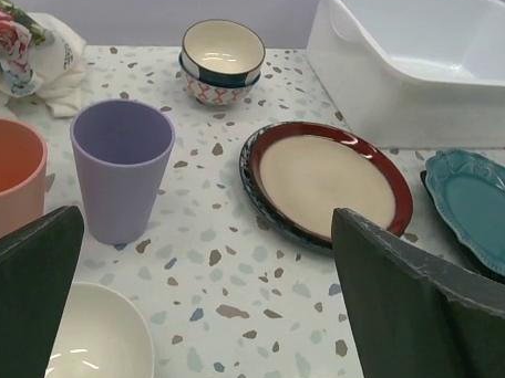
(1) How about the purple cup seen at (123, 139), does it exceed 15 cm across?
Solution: nope
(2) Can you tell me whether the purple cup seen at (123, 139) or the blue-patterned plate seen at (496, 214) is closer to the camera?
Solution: the purple cup
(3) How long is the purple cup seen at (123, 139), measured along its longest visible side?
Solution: 13.5 cm
